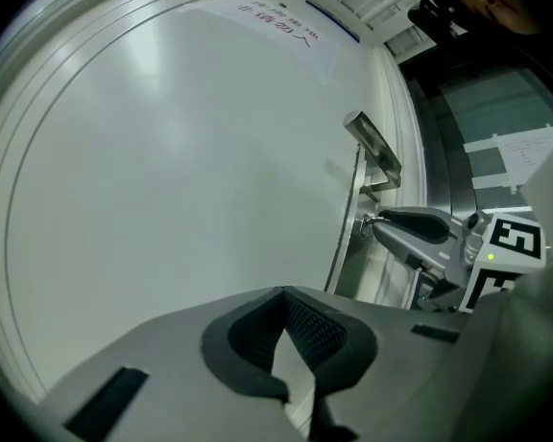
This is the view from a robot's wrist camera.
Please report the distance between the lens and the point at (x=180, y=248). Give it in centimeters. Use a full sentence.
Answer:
In this image, the depth of the point at (x=180, y=248) is roughly 11.3 centimeters.
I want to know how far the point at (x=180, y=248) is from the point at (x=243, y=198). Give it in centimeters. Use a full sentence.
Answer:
The distance from the point at (x=180, y=248) to the point at (x=243, y=198) is 7.3 centimeters.
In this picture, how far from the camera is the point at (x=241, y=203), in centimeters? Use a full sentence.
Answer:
The depth of the point at (x=241, y=203) is 13.6 centimeters.
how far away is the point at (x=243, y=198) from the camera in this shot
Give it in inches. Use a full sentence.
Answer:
The point at (x=243, y=198) lies at roughly 5.4 inches from the camera.
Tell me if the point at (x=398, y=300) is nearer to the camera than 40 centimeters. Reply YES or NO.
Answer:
YES
